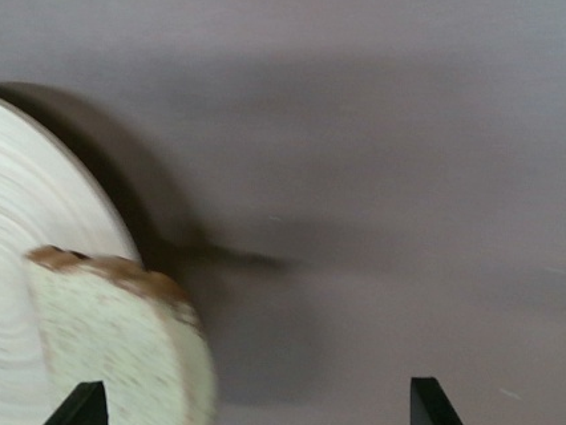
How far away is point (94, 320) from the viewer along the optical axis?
0.297m

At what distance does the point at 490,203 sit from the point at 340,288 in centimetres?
9.9

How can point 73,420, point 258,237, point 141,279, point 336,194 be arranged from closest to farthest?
1. point 73,420
2. point 141,279
3. point 336,194
4. point 258,237

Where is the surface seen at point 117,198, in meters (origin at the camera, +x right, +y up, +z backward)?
(-0.109, 0.009, -0.340)

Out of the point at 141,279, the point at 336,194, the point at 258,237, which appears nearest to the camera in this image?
the point at 141,279

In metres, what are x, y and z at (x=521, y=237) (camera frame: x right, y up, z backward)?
(0.127, -0.013, -0.270)

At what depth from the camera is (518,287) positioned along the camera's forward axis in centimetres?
27.7

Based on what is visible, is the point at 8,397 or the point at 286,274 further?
the point at 8,397

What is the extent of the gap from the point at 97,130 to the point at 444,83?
8.41 inches

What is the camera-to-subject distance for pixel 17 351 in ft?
1.262

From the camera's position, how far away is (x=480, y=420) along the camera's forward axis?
1.006ft

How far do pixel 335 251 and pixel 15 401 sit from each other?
276 millimetres

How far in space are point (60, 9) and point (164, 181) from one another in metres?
0.122

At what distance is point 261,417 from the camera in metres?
0.355

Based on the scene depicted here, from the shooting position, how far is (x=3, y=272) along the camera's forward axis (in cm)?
36.9

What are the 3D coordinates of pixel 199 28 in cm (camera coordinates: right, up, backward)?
(-4.7, 10.5, -29.0)

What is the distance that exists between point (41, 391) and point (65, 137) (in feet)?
0.620

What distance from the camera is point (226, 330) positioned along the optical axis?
1.126 feet

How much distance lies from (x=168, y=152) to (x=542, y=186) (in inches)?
8.42

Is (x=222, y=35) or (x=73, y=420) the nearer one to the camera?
(x=73, y=420)

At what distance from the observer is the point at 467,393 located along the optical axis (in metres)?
0.304

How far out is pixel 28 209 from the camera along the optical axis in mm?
336

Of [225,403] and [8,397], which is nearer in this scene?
[225,403]
